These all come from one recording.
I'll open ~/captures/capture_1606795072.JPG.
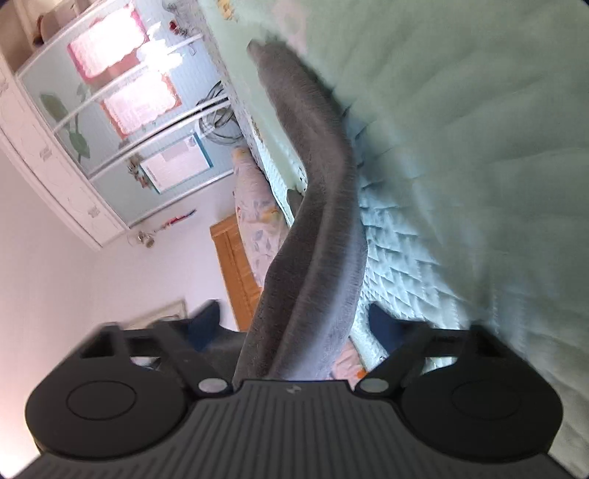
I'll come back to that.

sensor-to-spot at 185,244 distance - 7.4ft.
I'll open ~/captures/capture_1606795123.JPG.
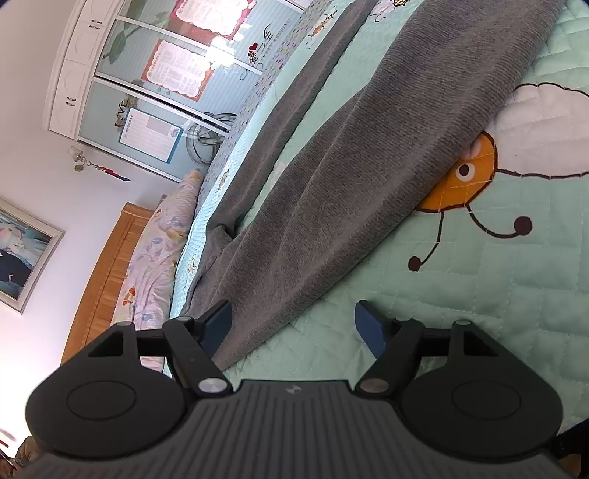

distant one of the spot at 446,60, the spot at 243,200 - The spot at 243,200.
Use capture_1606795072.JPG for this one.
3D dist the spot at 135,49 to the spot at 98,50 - 1.1ft.
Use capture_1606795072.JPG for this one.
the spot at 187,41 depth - 5.4ft.
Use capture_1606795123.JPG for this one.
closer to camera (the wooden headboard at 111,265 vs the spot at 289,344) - The spot at 289,344.
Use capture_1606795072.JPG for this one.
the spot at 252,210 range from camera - 4.3ft.
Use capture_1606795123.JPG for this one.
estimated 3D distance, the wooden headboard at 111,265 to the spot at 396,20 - 6.2ft.
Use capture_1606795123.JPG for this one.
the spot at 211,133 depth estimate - 8.0ft.
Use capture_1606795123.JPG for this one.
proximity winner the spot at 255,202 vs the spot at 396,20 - The spot at 396,20.
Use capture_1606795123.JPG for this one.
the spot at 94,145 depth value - 7.4ft.
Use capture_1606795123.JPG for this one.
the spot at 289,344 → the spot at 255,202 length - 0.9ft.
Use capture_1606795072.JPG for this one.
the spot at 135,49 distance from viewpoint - 4.9ft.
